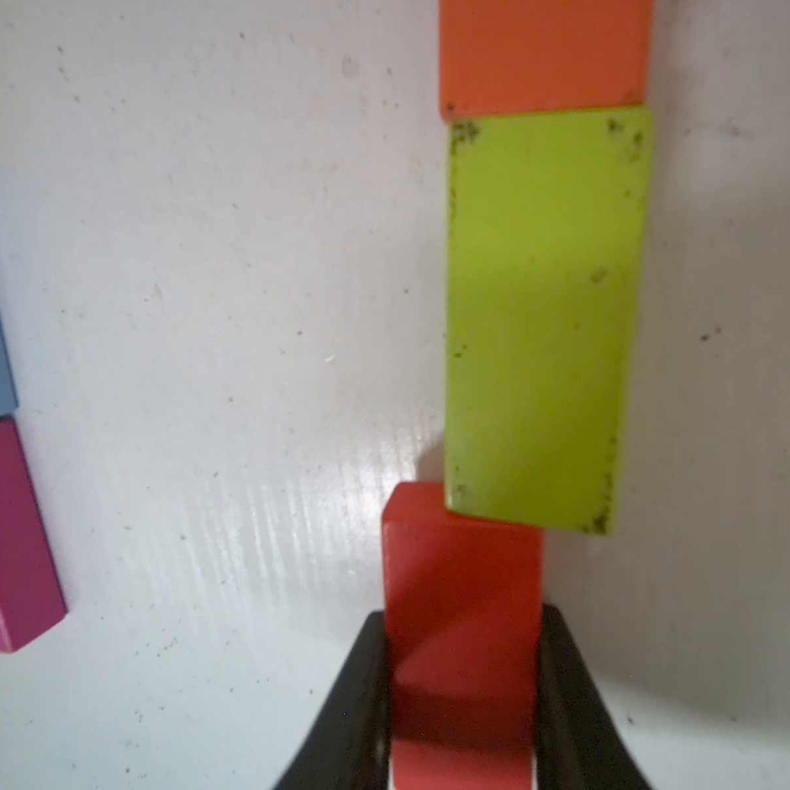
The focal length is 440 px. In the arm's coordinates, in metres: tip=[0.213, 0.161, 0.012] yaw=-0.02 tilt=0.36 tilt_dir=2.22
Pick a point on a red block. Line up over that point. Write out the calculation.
Red block: at (459, 561)
Spot straight below the gripper: (459, 639)
Offset right in the picture ≈ 0.003 m
Offset up in the picture ≈ 0.024 m
Picture right, in the arm's axes = (cos(yaw), sin(yaw)) = (cos(-0.02), sin(-0.02)) = (1.000, -0.020)
Picture up, in the arm's axes = (-sin(yaw), cos(yaw)) = (0.020, 1.000)
Move = offset right × picture right + offset up × picture up = 0.003 × (1.000, -0.020) + 0.024 × (0.020, 1.000) = (0.003, 0.024) m
Target = tip + move = (0.213, 0.161) + (0.003, 0.024) = (0.216, 0.185) m
Distance to move = √(0.003² + 0.024²) = 0.024 m
Lined up to begin with (within 0.02 m)? 0.024 ≥ 0.02, so no
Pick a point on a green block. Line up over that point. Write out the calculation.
Green block: at (542, 322)
Spot straight below the gripper: (459, 639)
Offset right in the picture ≈ 0.016 m
Offset up in the picture ≈ 0.063 m
Picture right, in the arm's axes = (cos(yaw), sin(yaw)) = (cos(-0.02), sin(-0.02)) = (1.000, -0.020)
Picture up, in the arm's axes = (-sin(yaw), cos(yaw)) = (0.020, 1.000)
Move = offset right × picture right + offset up × picture up = 0.016 × (1.000, -0.020) + 0.063 × (0.020, 1.000) = (0.017, 0.063) m
Target = tip + move = (0.213, 0.161) + (0.017, 0.063) = (0.230, 0.224) m
Distance to move = √(0.017² + 0.063²) = 0.065 m
Lined up to begin with (within 0.02 m)? 0.065 ≥ 0.02, so no
